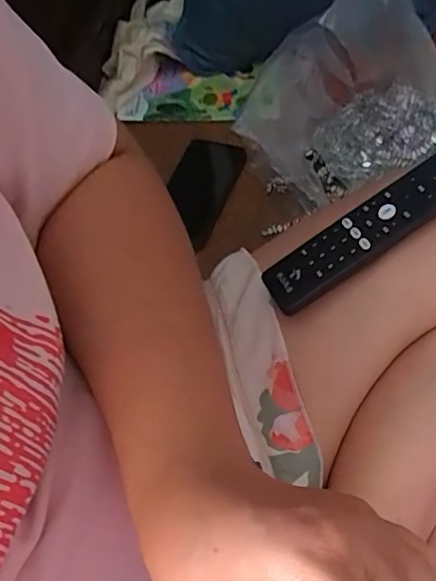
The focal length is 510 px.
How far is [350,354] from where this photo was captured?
0.35 m

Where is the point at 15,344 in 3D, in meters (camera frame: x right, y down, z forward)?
(-0.072, 0.023, 0.204)

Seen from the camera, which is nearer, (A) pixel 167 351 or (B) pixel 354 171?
(A) pixel 167 351

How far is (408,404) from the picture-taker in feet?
1.10

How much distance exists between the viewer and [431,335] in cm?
33.5

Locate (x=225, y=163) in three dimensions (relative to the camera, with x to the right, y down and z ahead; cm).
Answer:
(2.0, -15.7, 76.0)

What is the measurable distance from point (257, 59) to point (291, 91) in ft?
0.71

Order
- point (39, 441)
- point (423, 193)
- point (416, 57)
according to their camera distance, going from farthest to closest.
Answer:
point (416, 57), point (423, 193), point (39, 441)

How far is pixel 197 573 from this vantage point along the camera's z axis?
0.499ft

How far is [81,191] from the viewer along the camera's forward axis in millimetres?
264

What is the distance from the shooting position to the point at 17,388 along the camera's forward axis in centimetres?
19.6

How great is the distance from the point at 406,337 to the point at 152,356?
0.19 m

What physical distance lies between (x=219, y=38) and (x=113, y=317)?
0.68 m

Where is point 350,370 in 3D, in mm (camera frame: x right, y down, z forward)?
(96, 59, 354)

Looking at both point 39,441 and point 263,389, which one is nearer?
point 39,441

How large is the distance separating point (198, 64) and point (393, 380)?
65.0 centimetres

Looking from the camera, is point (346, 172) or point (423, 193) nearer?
point (423, 193)

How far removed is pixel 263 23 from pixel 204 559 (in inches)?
30.04

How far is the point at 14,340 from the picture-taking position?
0.20 meters

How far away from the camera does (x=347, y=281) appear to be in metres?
0.34

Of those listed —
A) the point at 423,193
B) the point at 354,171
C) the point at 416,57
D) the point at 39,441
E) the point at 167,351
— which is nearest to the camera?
the point at 39,441

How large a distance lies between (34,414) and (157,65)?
2.415ft

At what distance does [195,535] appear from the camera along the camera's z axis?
159 millimetres
